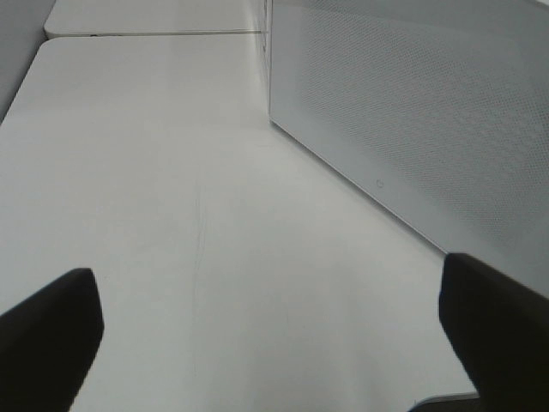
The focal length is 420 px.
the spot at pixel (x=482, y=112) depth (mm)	317
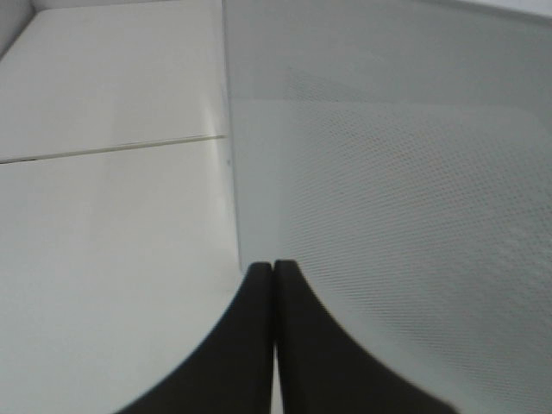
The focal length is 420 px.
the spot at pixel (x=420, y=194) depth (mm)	194
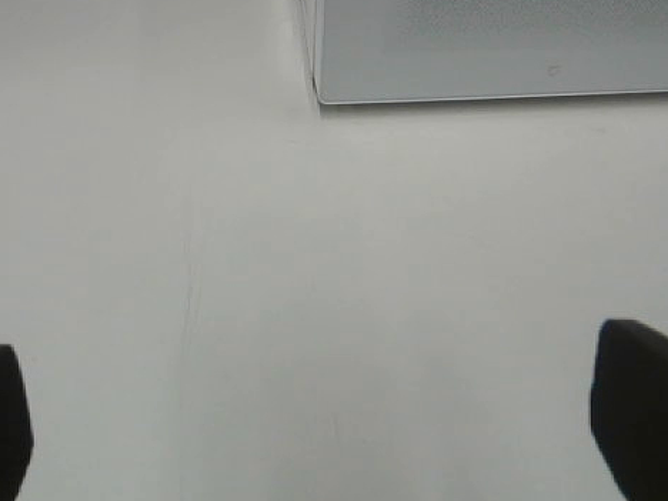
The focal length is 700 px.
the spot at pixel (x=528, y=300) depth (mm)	440
